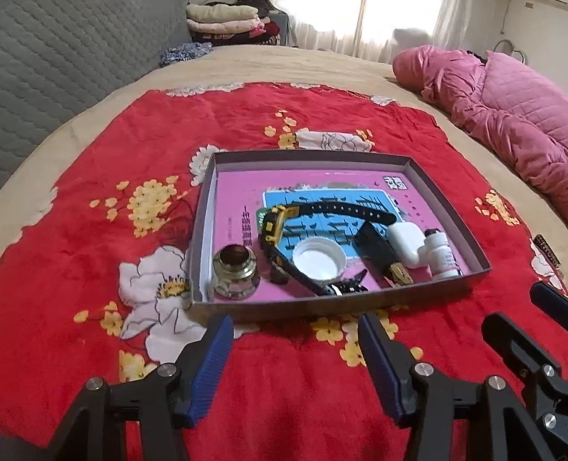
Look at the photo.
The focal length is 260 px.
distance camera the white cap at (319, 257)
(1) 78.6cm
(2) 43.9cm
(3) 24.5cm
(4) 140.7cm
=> (3) 24.5cm
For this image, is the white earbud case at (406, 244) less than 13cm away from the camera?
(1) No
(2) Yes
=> (1) No
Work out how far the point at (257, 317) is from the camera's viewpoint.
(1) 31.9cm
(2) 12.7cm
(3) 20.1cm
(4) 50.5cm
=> (3) 20.1cm
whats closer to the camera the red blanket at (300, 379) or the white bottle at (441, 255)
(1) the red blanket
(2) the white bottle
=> (1) the red blanket
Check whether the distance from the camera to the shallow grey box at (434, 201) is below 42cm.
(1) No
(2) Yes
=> (2) Yes
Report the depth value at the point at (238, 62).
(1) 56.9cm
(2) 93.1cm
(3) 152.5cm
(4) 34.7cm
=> (2) 93.1cm
